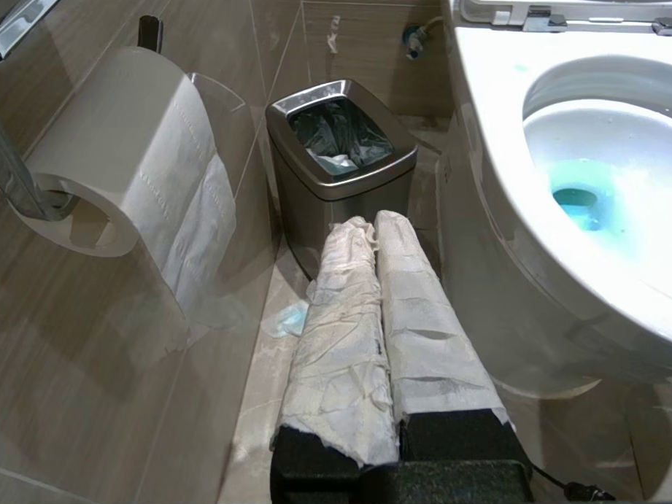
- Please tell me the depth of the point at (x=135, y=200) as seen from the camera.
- Roughly 232 millimetres.
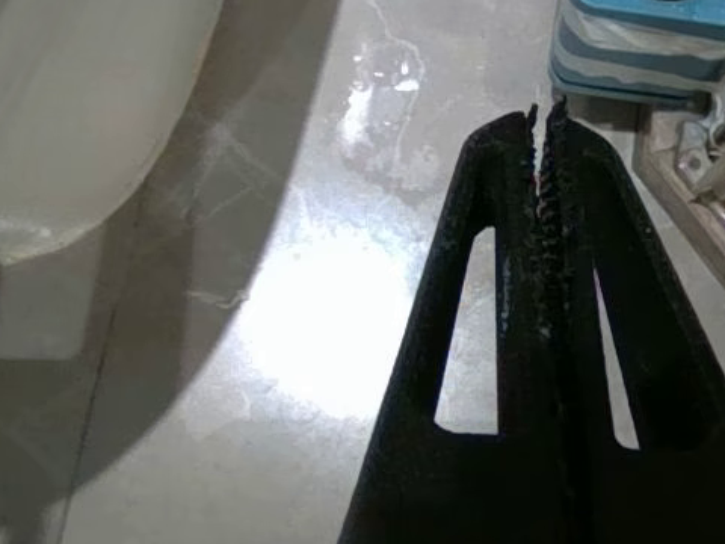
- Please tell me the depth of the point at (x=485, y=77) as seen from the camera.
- Roughly 688 millimetres.
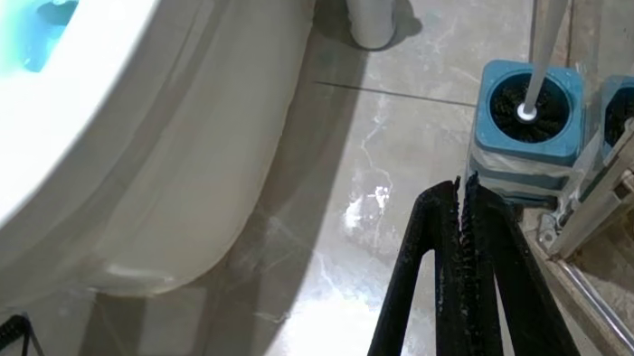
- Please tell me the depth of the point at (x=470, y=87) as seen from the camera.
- Roughly 764 millimetres.
